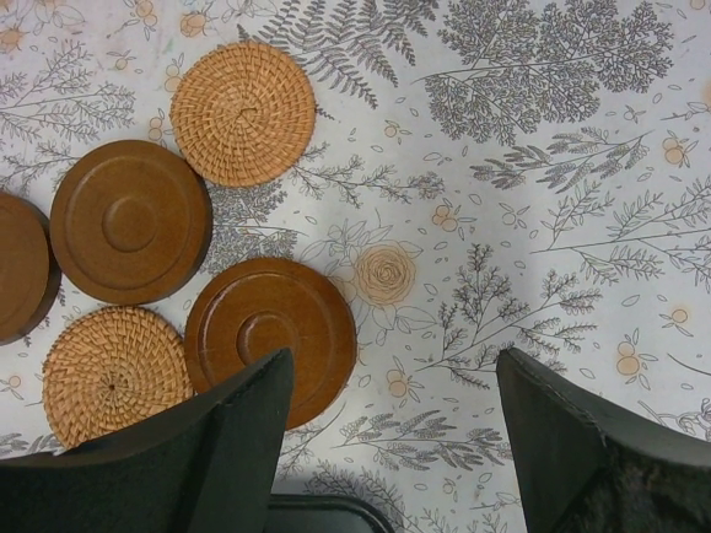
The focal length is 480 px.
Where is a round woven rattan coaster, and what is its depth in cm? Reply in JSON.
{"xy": [243, 109], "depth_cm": 31.6}
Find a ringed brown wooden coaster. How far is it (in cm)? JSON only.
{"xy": [28, 269], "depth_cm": 32.2}
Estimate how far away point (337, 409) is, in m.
0.303
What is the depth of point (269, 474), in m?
0.124
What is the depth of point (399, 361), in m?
0.301
